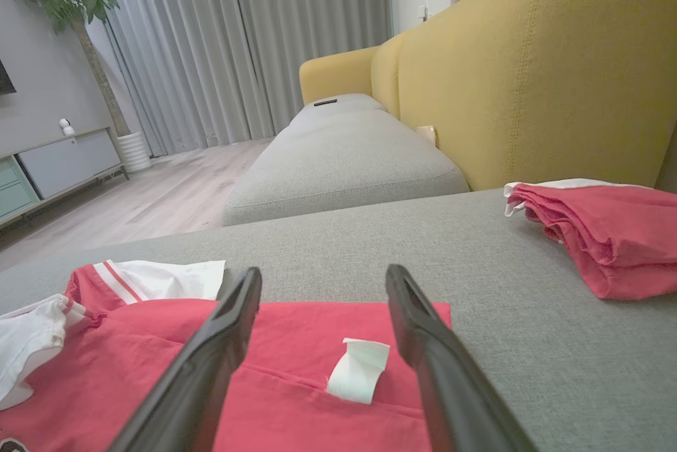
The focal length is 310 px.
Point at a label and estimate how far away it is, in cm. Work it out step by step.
Pixel: (360, 370)
Edges: (347, 400), (368, 341)
Size in the image = sqrt((368 - 347)^2 + (400 - 341)^2) = 63 px
Physical size ≈ 3.3 cm
Distance from the camera = focal length * physical size / size in the image = 310 * 3.3 / 63 = 16.2 cm
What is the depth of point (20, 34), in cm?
226.9
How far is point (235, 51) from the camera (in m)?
3.30
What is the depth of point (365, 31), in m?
3.19
